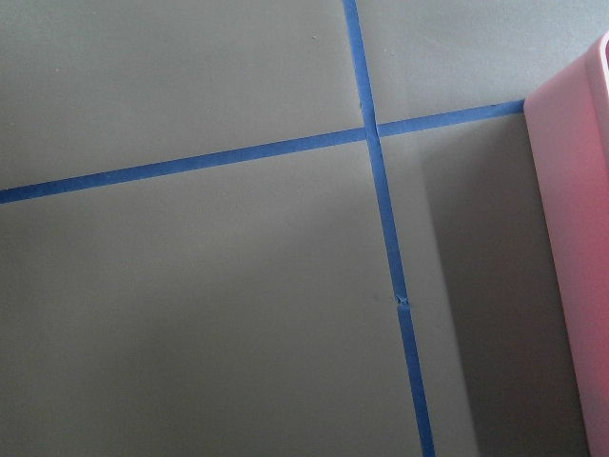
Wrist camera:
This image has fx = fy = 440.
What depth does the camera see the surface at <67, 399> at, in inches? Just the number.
13.2

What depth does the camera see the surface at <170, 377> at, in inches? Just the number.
13.3

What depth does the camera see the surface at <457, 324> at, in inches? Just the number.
13.6

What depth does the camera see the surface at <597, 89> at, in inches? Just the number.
10.0

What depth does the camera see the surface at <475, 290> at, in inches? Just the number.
13.6

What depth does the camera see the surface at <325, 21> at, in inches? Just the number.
13.4

